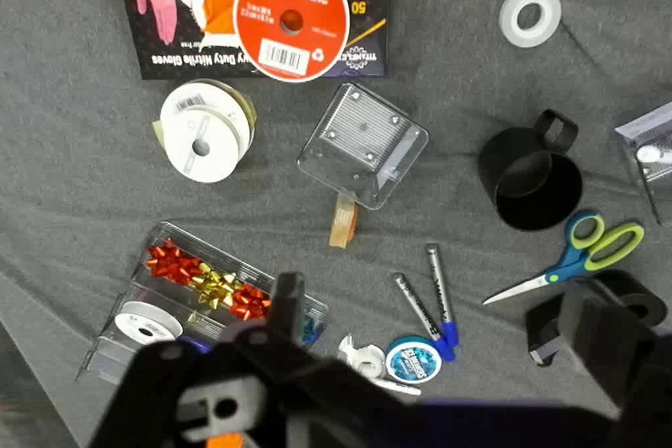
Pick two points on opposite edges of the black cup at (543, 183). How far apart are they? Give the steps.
Physical size ≈ 11.2 cm
Edges: (517, 127), (561, 221)
Apparent size = √((561 − 517)² + (221 − 127)²) = 104 px
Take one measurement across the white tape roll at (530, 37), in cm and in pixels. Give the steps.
Physical size ≈ 5.6 cm
Edges: (500, 23), (558, 23)
Apparent size = 558 − 500 = 58 px
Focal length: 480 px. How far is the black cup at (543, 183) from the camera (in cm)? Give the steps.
Depth = focal length × physical size ÷ apparent size = 480 × 11.2 ÷ 104 = 51.7 cm
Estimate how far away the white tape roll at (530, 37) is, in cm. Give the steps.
Depth = focal length × physical size ÷ apparent size = 480 × 5.6 ÷ 58 = 46.3 cm
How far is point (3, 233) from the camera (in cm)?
66.0
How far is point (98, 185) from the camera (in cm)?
61.2
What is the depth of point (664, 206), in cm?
55.4
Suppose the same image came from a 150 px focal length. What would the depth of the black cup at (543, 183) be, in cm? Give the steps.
Depth = focal length × physical size ÷ apparent size = 150 × 11.2 ÷ 104 = 16.2 cm
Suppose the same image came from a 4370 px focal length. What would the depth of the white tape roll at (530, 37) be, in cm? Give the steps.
Depth = focal length × physical size ÷ apparent size = 4370 × 5.6 ÷ 58 = 421.9 cm
